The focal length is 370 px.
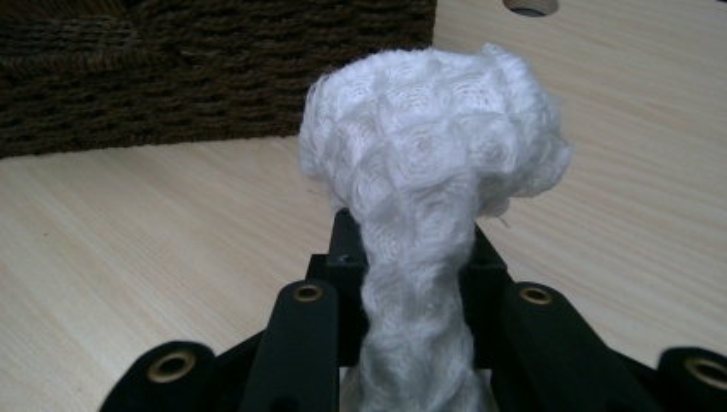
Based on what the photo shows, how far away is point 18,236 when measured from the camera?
0.717 ft

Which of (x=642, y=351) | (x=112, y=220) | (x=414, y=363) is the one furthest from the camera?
(x=112, y=220)

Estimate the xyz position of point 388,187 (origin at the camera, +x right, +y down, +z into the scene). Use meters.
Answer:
(0.005, -0.003, 0.071)

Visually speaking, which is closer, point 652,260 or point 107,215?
point 652,260

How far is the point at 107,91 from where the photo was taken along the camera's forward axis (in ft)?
0.71

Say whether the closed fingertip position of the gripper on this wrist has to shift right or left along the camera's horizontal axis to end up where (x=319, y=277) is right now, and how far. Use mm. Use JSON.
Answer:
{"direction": "left", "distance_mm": 19}

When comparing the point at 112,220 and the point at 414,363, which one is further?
the point at 112,220

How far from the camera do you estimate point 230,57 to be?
20.1cm

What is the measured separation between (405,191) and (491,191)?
0.72 inches

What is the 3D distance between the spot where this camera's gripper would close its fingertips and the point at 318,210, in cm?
11.4

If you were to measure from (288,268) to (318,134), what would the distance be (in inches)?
5.08

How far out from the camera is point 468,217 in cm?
6.9

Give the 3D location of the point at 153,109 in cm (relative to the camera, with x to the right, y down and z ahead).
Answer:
(-13.0, -6.0, 22.9)

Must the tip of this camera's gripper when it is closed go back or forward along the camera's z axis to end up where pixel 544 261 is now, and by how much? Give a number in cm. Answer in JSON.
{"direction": "forward", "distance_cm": 8.4}

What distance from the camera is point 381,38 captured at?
7.90 inches

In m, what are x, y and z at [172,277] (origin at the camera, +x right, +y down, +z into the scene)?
(-0.103, 0.038, 0.200)

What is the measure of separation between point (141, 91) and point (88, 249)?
96 mm

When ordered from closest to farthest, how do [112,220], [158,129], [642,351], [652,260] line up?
1. [642,351]
2. [652,260]
3. [112,220]
4. [158,129]

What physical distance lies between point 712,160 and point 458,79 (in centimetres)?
25.1

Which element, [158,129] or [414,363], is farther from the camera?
[158,129]

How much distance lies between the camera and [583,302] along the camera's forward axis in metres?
0.18

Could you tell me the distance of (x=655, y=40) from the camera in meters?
0.30

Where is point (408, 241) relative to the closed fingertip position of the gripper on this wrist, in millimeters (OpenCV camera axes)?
(0, 0, -42)

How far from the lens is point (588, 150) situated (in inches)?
9.38

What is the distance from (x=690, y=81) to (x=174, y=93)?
357 millimetres

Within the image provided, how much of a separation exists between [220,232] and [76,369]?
91mm

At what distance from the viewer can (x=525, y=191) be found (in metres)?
0.08
